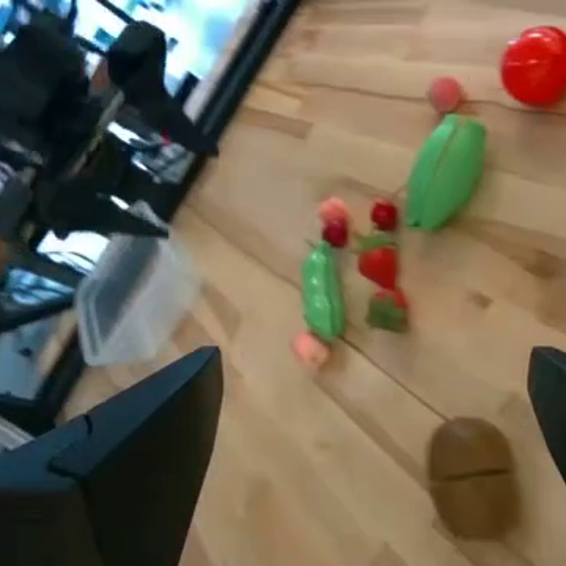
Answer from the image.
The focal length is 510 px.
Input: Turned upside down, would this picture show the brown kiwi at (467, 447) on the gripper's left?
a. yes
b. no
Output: a. yes
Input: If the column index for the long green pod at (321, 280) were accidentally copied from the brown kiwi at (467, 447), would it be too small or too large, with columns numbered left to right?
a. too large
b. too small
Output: a. too large
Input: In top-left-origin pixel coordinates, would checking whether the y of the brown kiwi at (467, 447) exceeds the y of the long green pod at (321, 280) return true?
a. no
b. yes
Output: b. yes
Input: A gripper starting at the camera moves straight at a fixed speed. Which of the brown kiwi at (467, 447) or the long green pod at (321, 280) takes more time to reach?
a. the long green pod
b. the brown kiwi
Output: a. the long green pod
